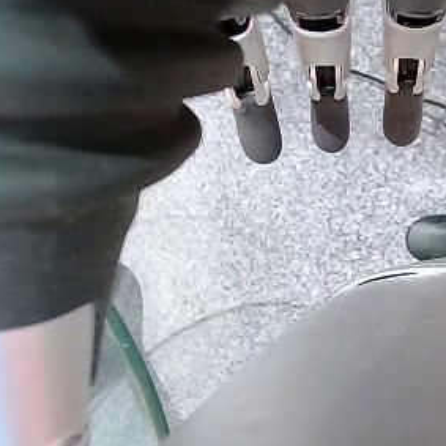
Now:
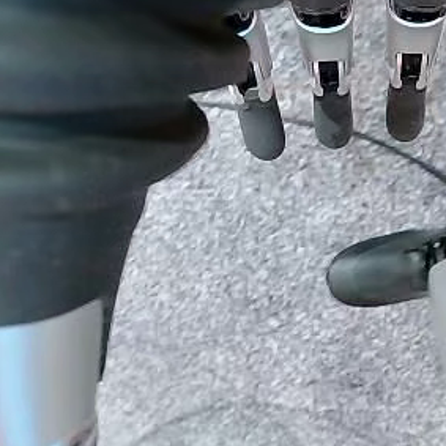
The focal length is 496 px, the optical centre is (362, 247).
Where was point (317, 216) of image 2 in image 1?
[415, 185]
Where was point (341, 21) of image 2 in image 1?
on the gripper
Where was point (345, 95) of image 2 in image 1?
on the gripper
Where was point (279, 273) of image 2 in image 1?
[372, 219]
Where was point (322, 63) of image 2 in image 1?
on the gripper
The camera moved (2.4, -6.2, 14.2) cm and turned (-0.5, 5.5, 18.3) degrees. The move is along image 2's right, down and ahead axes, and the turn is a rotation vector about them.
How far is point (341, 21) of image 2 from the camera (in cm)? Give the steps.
Same point in image 1: it moves with the camera, so can't triangulate
Estimated depth ≈ 11.9 cm
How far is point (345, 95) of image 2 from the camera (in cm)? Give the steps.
Same point in image 1: it moves with the camera, so can't triangulate
Estimated depth ≈ 15.5 cm
